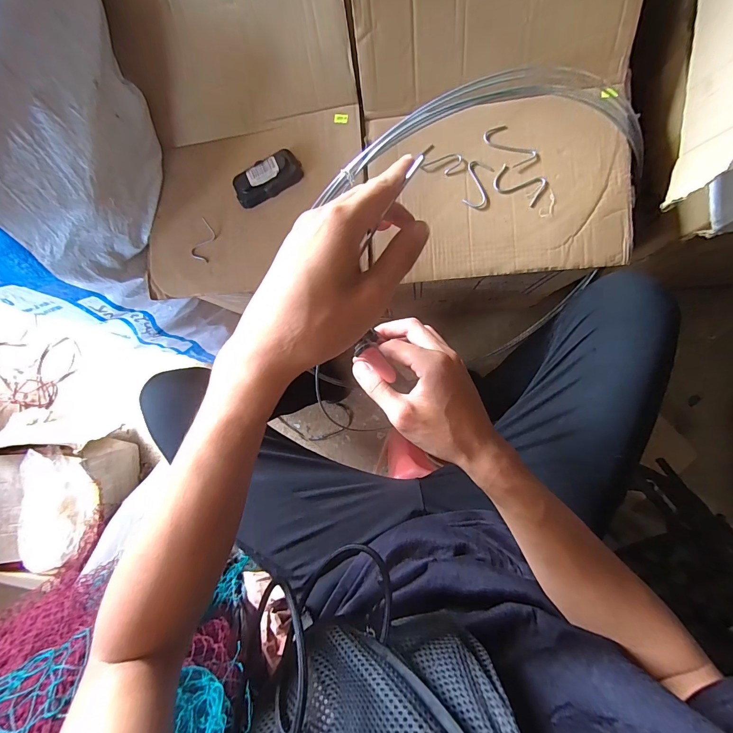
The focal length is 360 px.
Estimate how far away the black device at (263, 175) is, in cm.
55.1
